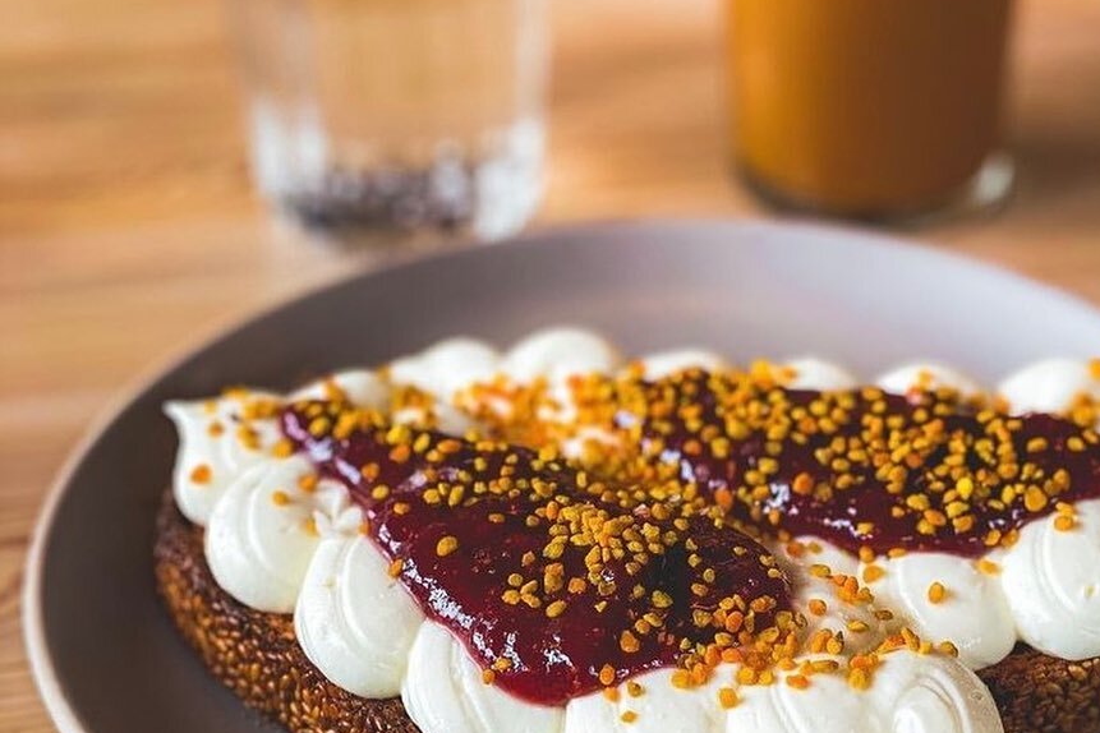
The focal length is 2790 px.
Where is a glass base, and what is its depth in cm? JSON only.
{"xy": [420, 194], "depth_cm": 56.3}
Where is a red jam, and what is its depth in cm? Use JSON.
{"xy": [854, 461], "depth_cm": 43.1}
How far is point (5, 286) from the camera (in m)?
0.54
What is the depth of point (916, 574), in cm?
41.4
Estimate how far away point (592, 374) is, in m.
0.46
